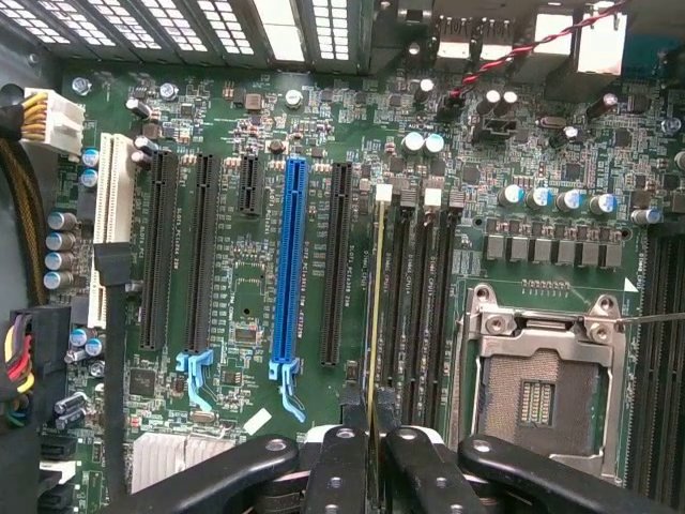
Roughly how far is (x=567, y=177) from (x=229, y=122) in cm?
15.7

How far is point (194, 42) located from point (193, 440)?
17.5 cm

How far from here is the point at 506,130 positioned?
182 millimetres

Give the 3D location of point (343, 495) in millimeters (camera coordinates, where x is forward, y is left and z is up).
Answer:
(78, 0, -43)

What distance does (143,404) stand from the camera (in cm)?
19.9

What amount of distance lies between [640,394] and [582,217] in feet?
0.27

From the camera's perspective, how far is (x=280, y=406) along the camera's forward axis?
0.20m

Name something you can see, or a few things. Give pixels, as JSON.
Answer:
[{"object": "thin ram stick", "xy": [376, 320]}]

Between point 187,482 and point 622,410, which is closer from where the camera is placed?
point 187,482

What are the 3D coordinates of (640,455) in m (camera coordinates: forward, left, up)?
(0.188, -0.135, -0.087)

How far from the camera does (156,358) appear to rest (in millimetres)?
198

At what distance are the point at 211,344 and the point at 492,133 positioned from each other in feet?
0.52

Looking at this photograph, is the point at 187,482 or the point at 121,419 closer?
the point at 187,482

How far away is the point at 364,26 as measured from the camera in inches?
6.11

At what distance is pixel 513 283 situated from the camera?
191 millimetres

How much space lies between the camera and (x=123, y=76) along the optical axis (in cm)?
19.7

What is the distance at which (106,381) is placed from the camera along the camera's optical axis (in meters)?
0.19
